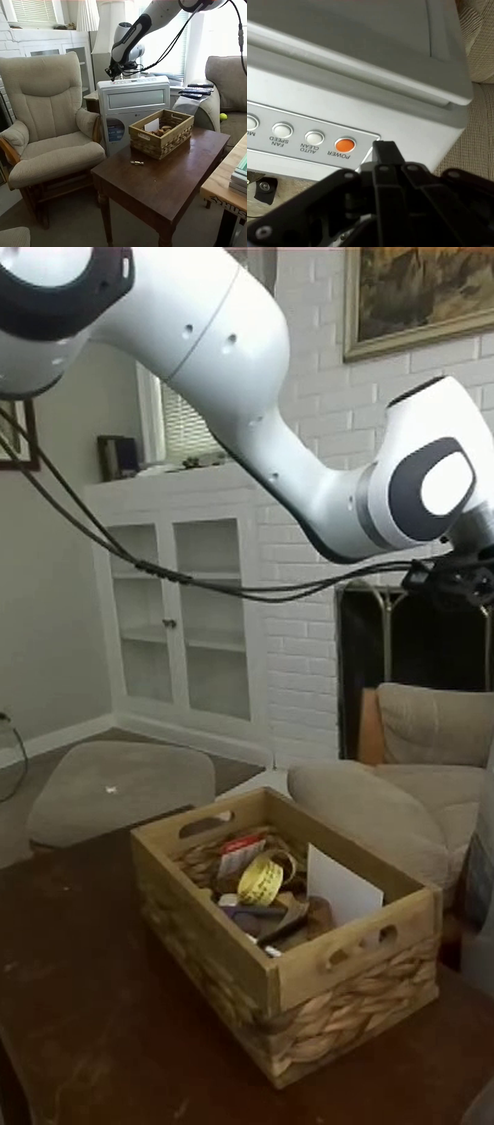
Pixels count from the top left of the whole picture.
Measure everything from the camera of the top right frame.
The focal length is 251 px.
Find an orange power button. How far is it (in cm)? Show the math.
Position in the image: (345, 145)
Opposite edges: (335, 145), (355, 145)
Apparent size = 355 - 335 = 20 px
True size ≈ 1.7 cm
Depth = focal length · true size / apparent size = 251 · 1.7 / 20 = 21.3 cm
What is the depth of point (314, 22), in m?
0.17
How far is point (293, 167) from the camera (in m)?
0.22
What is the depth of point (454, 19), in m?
0.25
